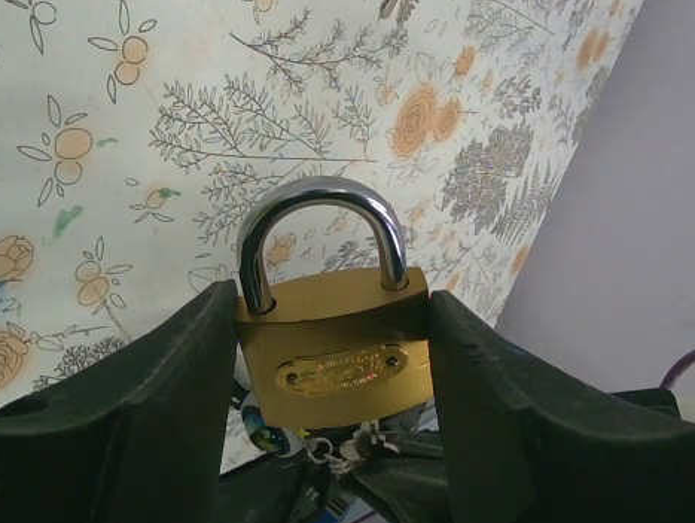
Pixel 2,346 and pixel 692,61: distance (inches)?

Looks like 26.7 inches.

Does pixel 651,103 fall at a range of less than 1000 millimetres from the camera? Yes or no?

Yes

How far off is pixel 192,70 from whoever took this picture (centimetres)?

20.9 centimetres.

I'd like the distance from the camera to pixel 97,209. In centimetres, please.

It's 20.5 centimetres away.

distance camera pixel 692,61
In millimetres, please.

609 millimetres.

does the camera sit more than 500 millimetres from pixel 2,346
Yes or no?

No

